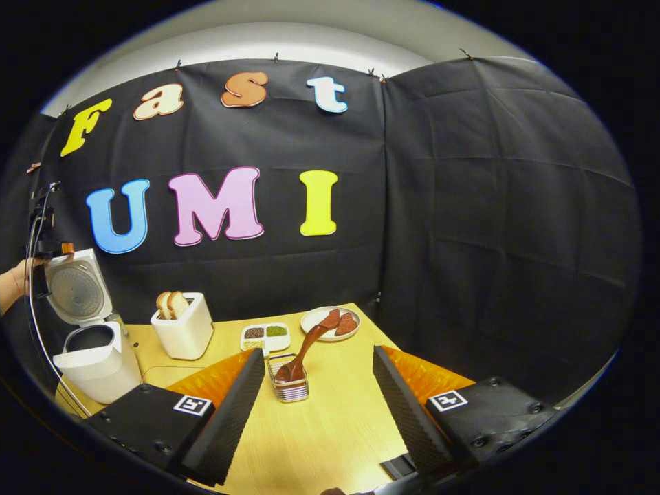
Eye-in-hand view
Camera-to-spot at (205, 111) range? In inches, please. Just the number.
25.3
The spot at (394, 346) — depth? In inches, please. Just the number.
22.5
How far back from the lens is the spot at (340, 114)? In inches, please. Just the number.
34.4
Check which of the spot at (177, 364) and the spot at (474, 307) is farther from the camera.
spot at (474, 307)
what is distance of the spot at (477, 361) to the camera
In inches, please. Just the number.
25.9
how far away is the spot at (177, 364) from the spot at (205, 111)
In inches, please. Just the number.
42.2
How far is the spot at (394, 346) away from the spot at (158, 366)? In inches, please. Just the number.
28.8
